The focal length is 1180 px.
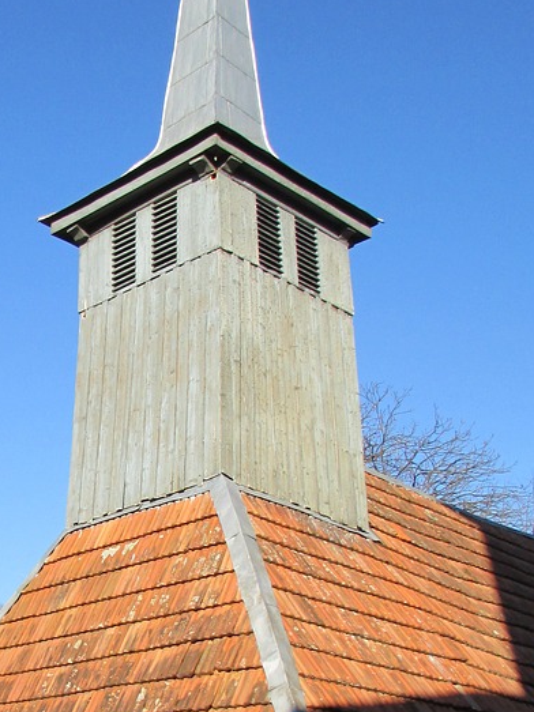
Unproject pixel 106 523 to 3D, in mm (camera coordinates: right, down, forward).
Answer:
(-1848, 1930, 13442)

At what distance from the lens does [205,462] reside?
12.6 m

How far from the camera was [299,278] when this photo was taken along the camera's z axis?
14861 mm

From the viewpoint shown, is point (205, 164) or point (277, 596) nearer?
point (277, 596)

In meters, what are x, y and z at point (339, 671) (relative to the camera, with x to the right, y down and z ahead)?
(0.64, 2.69, 9.89)

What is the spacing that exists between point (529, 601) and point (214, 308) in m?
6.34

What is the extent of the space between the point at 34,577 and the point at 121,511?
1.39m

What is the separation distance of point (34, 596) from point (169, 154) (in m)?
5.53

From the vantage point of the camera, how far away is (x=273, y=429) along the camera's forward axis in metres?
13.4

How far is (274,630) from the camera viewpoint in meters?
9.77

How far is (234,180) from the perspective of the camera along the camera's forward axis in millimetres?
14398

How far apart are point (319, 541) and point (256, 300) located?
9.95 ft

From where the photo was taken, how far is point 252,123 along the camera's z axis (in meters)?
16.0

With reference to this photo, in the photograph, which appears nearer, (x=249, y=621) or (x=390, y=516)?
(x=249, y=621)

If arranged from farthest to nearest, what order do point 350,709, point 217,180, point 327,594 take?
point 217,180 → point 327,594 → point 350,709

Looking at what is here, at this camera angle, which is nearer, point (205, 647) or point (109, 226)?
point (205, 647)

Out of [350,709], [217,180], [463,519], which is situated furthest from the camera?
[463,519]

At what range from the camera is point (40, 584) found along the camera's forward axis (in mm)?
13335

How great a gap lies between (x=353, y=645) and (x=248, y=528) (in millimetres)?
1555

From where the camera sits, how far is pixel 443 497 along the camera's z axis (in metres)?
29.1

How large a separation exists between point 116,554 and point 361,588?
8.78 feet

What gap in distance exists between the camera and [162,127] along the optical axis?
16.2m

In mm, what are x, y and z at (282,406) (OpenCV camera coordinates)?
(174, 592, 13673)
